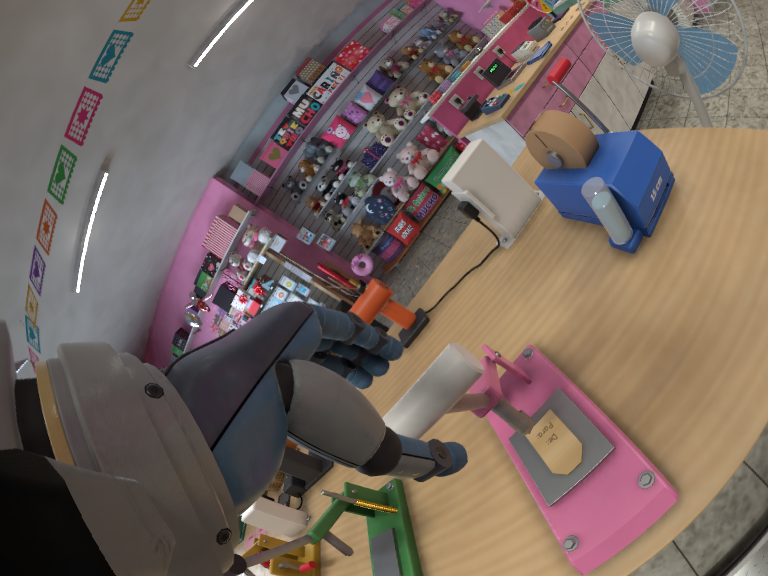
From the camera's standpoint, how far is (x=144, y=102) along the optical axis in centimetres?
141.0

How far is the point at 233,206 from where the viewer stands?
3.494m

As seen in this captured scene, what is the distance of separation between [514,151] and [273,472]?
1.804 m

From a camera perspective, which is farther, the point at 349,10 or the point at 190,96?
the point at 349,10

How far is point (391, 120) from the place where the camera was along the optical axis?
374.5 centimetres

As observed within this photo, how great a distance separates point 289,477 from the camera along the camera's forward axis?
73.0 centimetres

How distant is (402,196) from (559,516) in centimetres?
389.3

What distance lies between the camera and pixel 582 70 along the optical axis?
1111 millimetres

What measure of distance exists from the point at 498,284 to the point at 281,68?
14.243 ft

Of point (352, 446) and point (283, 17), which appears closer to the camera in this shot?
point (352, 446)

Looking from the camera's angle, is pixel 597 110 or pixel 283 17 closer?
pixel 597 110

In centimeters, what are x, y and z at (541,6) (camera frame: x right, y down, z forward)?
(120.6, -215.6, 121.8)

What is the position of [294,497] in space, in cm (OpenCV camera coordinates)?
(-29.6, 69.3, 75.3)

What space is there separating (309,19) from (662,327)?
446.3cm

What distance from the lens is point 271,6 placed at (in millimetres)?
1788

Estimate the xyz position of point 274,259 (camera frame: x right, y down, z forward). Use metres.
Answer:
(-1.461, -0.380, 3.669)

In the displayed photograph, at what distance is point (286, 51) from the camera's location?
2821 millimetres

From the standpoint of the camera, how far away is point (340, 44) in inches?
134.16

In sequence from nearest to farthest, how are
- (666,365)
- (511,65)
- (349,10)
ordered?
(666,365) → (511,65) → (349,10)

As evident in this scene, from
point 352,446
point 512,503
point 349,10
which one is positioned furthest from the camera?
point 349,10

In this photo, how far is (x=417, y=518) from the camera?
0.361m

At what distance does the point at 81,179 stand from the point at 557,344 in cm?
282.6

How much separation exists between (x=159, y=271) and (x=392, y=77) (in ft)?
15.512
